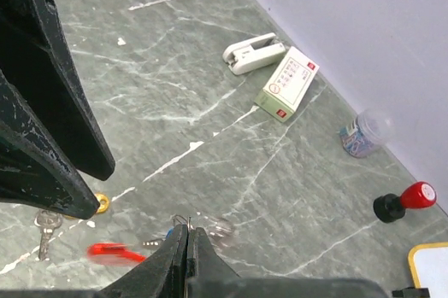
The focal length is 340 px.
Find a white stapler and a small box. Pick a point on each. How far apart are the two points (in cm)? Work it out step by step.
White stapler: at (254, 53), depth ~ 49.5 cm
Small box: at (280, 96), depth ~ 47.2 cm
Gap in the image plane ~ 7.8 cm
Depth gap = 49.5 - 47.2 = 2.3 cm
Distance = sqrt(gap in the image plane**2 + depth gap**2) = sqrt(7.8**2 + 2.3**2) = 8.1 cm
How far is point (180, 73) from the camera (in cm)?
47.0
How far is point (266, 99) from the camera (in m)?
0.48
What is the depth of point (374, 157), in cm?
54.3
